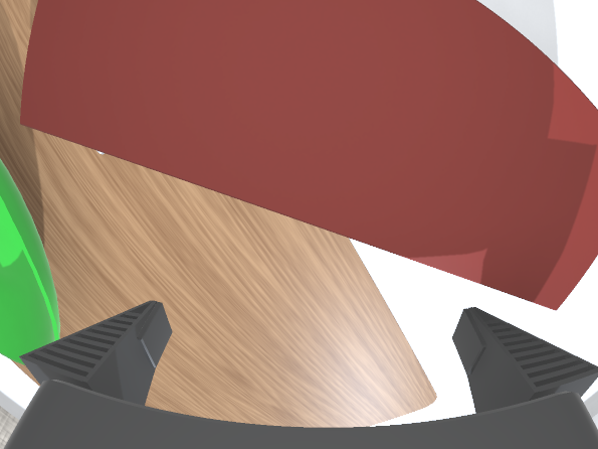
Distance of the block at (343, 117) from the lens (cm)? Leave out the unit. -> 5.4
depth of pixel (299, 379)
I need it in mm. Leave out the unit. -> 170
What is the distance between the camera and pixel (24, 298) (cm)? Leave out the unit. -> 14.3
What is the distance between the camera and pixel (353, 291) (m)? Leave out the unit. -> 0.136
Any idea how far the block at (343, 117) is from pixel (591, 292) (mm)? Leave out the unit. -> 217
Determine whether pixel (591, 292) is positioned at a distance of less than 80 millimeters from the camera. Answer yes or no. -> no
